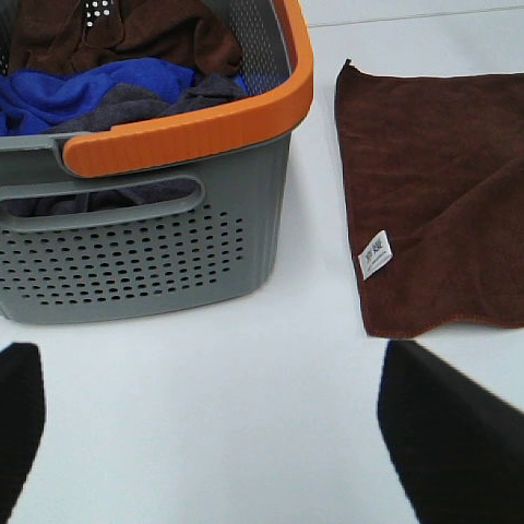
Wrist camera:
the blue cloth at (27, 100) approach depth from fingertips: 37.8 centimetres
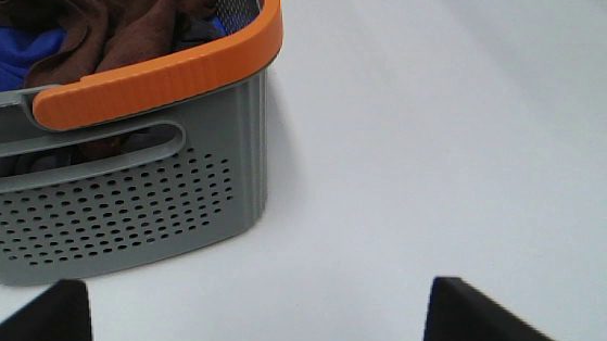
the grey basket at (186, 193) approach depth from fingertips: 23.0 centimetres
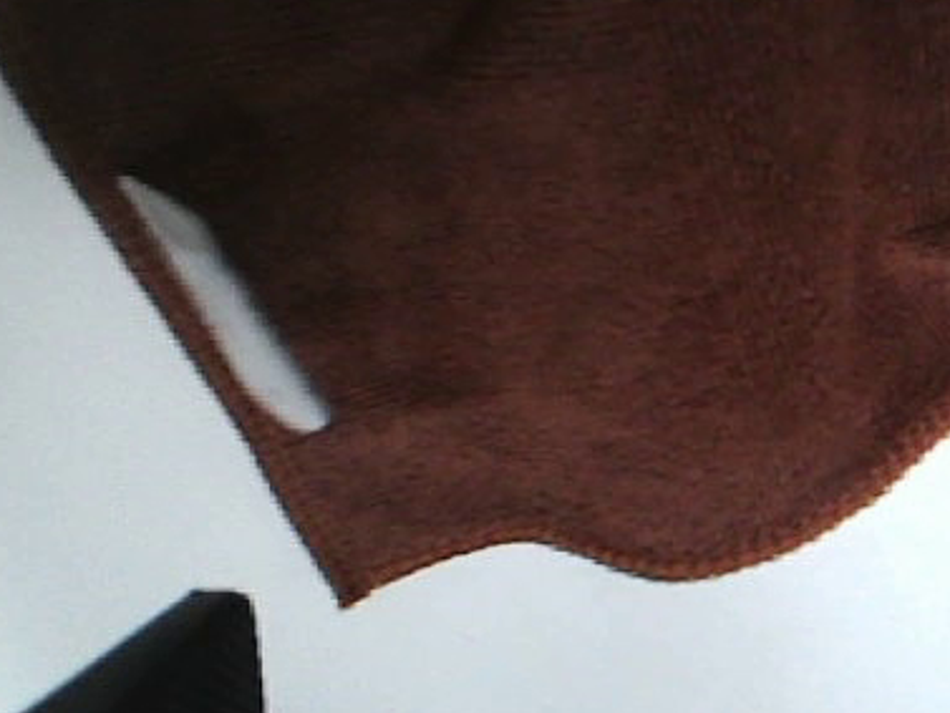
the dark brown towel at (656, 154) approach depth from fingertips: 4.2 centimetres
